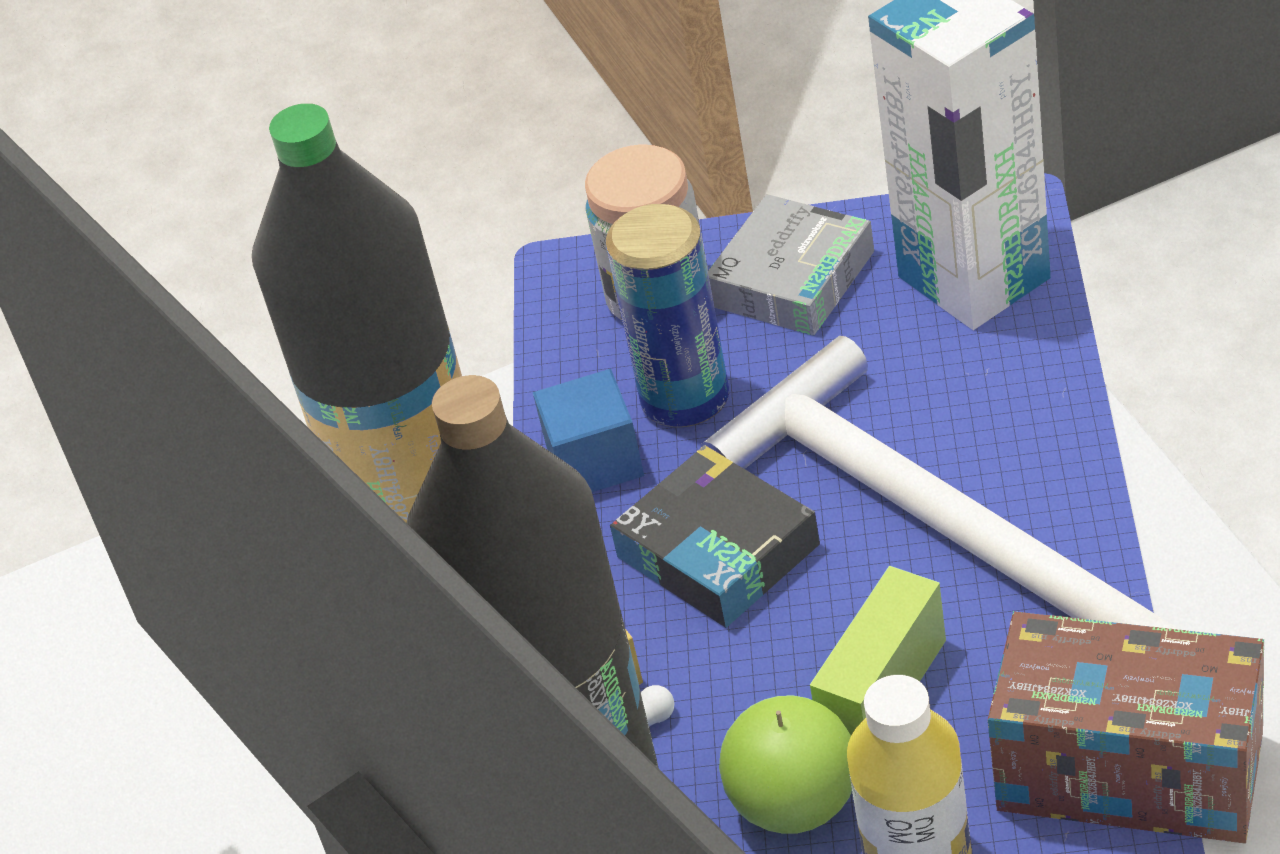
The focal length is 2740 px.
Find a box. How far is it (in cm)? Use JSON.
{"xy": [963, 150], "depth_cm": 152.7}
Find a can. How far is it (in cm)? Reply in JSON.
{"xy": [668, 314], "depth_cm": 153.3}
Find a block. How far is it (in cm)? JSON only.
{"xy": [882, 643], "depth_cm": 140.5}
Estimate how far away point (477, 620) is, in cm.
83.8
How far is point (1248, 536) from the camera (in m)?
2.694
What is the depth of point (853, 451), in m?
1.535
